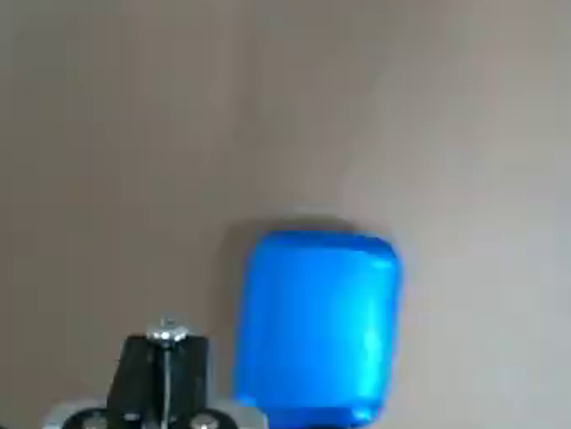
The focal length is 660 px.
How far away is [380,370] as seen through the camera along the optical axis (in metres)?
0.356

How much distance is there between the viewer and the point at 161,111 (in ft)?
1.065

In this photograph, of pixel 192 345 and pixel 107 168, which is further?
pixel 107 168

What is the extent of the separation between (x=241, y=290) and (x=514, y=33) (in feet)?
0.726

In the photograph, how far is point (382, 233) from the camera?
1.257 ft

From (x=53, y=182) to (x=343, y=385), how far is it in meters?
0.179

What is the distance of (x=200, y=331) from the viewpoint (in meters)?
0.350

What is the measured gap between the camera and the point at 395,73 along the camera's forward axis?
0.372 metres

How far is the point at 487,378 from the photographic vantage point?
425mm

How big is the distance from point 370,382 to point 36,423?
170 millimetres

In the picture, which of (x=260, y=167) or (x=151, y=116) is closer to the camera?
(x=151, y=116)

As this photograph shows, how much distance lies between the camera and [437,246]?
39.9cm

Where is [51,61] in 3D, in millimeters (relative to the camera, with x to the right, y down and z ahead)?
(-112, -73, 300)

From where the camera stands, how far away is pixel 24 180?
0.997ft

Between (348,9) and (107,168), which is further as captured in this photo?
(348,9)

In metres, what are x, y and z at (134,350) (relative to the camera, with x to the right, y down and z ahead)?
(-0.033, 0.029, 0.143)

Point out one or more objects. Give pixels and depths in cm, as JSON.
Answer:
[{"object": "long screw", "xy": [165, 336], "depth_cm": 14.3}]

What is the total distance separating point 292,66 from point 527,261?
0.194 metres
